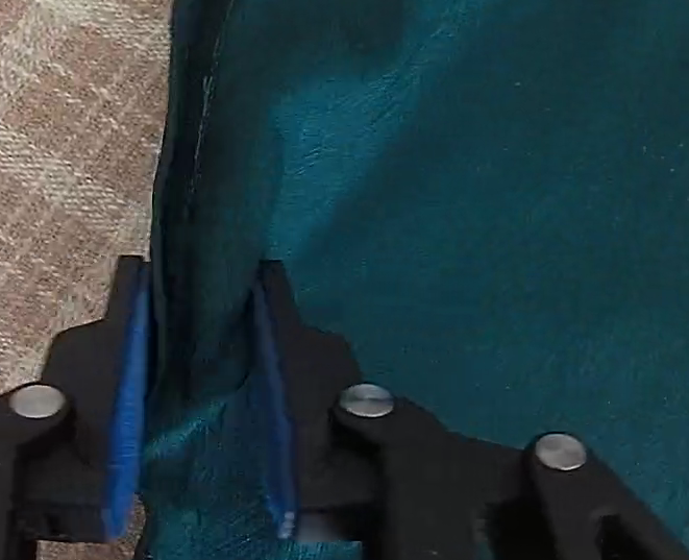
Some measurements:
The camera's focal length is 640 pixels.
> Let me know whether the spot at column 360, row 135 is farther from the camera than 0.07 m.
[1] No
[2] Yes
[2]
